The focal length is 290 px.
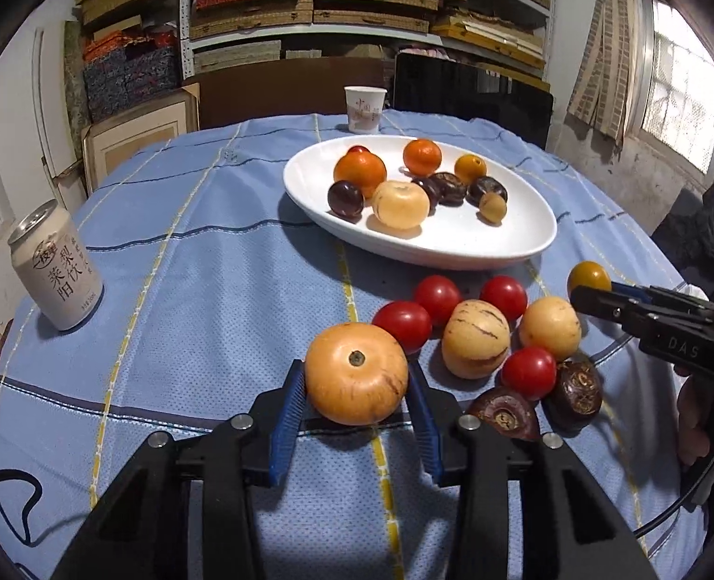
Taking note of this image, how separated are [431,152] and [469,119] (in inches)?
47.92

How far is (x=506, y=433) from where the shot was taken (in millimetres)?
104

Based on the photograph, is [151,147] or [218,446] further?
[151,147]

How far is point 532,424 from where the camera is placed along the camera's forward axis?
10.6cm

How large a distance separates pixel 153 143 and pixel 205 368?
0.60 meters

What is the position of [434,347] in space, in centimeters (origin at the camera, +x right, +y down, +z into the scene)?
(4.4, 3.3, 15.8)

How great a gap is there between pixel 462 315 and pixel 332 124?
0.50 metres

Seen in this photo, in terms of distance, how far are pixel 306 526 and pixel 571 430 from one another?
14.9cm

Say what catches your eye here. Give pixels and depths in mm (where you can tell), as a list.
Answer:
- red tomatoes (437,297): 153 mm
- desk (181,288): 178 mm
- pale orange round fruit (357,373): 102 mm
- can (55,264)

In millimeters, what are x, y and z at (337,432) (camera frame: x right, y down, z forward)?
(-9, 66, 121)

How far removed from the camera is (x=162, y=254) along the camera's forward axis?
20.4 cm

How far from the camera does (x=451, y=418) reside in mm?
78

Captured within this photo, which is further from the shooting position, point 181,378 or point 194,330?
point 194,330

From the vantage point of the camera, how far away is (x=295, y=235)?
0.728ft

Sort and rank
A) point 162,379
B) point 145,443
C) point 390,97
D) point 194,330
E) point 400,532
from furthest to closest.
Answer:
point 390,97, point 194,330, point 162,379, point 400,532, point 145,443

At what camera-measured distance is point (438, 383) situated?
0.14m

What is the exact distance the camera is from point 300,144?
40.0cm

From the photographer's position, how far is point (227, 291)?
17.8 cm
